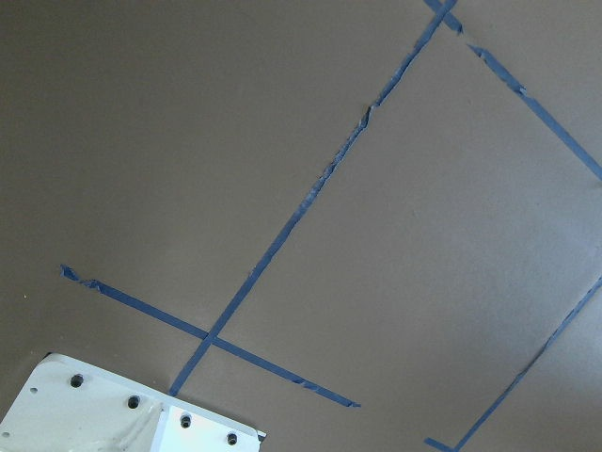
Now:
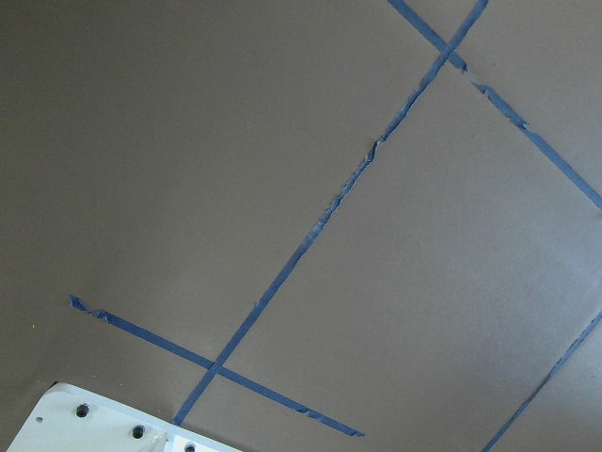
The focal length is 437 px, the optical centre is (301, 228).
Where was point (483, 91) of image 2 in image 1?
[479, 54]
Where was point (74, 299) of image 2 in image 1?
[66, 269]
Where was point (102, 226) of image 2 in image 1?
[92, 194]
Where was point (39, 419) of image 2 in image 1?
[34, 390]
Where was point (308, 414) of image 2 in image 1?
[303, 385]
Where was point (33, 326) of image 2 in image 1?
[24, 296]
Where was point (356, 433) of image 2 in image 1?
[352, 404]
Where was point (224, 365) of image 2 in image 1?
[218, 336]
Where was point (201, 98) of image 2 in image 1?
[190, 61]
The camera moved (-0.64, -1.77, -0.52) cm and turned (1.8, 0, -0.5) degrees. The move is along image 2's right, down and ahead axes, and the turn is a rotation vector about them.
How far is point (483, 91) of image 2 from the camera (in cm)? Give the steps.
In image 1: (479, 54)
Lens distortion: small
Without the rotation = (479, 54) rotated by (-1.8, 0, 0.5) degrees = (478, 71)
Shift in y = 71 - 91 = -20 px
Pixels from centre = 71 - 228 = -157 px
Depth = (focal length * move down - pixels from centre * move ahead) / shift = (437 * (-1.77) - (-157) * (-0.52)) / (-20) = (-773.49 - 81.64) / (-20) = -855.13 / (-20) = 42.8 cm
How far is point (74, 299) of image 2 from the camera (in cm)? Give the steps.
In image 1: (66, 269)
Lens distortion: small
Without the rotation = (66, 269) rotated by (-1.8, 0, 0.5) degrees = (65, 281)
Shift in y = 281 - 299 = -18 px
Pixels from centre = 281 - 228 = 53 px
Depth = (focal length * move down - pixels from centre * move ahead) / shift = (437 * (-1.77) - 53 * (-0.52)) / (-18) = (-773.49 - (-27.56)) / (-18) = -745.93 / (-18) = 41.4 cm
